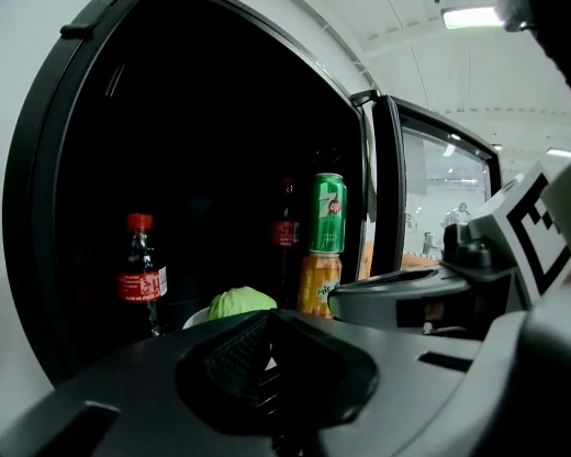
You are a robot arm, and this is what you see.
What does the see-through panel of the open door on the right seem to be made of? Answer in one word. Glass
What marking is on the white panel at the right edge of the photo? A black angular outline with stepped, pixel-like edges
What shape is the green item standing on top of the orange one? It is shaped like a cylinder.
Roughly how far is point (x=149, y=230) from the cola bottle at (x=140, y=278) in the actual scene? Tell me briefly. Looks like 5.3 cm.
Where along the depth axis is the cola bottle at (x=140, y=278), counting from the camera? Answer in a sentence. I'd estimate 12.5 cm.
